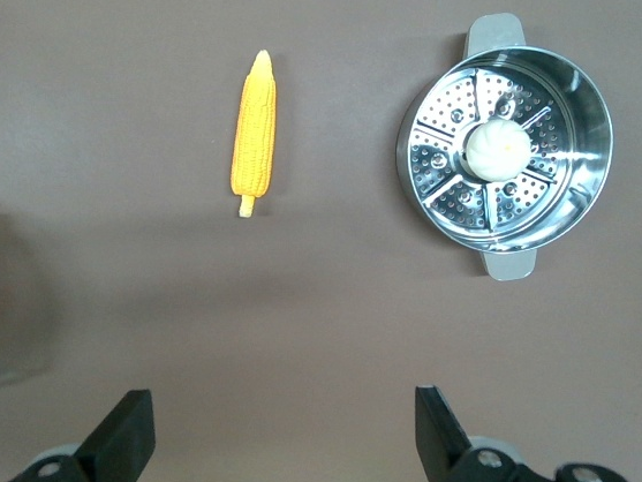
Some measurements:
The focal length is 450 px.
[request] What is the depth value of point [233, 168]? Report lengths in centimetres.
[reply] 56.7 cm
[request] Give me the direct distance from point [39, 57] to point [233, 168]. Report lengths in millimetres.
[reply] 291 mm
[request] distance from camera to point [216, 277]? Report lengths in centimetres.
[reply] 62.1 cm
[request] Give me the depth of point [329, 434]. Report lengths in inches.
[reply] 26.3 in
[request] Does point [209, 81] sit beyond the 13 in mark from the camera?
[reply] yes
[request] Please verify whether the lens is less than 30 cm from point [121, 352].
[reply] no
